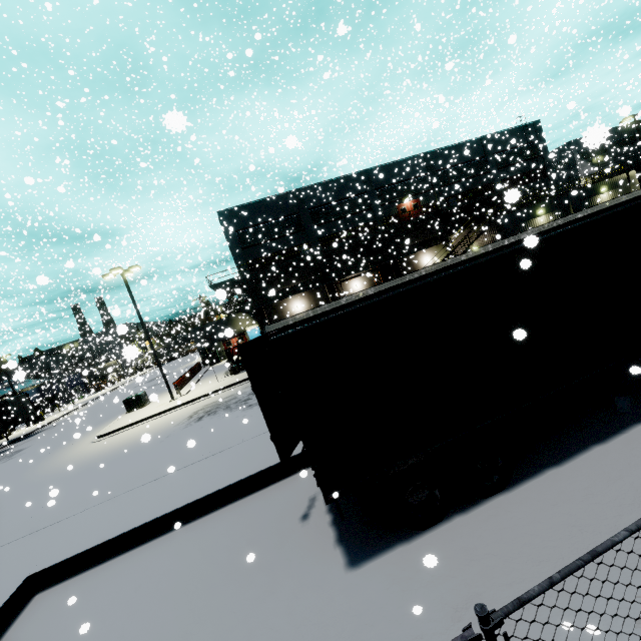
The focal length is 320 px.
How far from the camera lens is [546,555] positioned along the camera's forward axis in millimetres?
4289

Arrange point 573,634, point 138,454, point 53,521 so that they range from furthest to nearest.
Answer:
point 138,454, point 53,521, point 573,634

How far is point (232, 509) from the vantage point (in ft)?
26.0

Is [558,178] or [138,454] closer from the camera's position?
[138,454]

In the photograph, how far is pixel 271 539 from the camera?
6.39m

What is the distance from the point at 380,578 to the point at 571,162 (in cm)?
8129

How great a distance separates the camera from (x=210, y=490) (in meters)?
8.23

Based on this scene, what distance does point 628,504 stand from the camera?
4570mm

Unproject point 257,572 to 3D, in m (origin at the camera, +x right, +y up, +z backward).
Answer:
(-1.11, -4.47, -5.68)

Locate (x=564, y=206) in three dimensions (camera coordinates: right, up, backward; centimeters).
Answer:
(2395, 1116, -3147)

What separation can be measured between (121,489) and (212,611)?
7.87 m

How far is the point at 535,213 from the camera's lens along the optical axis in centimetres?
3078

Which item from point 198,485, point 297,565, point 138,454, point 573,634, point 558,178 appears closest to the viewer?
point 573,634

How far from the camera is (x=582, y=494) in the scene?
498 cm

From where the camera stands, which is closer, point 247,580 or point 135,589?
point 247,580

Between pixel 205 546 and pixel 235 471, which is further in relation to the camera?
pixel 235 471

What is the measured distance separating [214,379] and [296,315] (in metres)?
22.9

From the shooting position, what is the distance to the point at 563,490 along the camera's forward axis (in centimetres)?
517

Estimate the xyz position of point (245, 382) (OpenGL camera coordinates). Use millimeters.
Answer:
(-5067, -4183, -21766)

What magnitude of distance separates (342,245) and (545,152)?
30.6 metres

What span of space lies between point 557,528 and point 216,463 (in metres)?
8.45

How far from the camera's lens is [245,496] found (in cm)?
828

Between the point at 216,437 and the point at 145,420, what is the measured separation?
10.7 meters
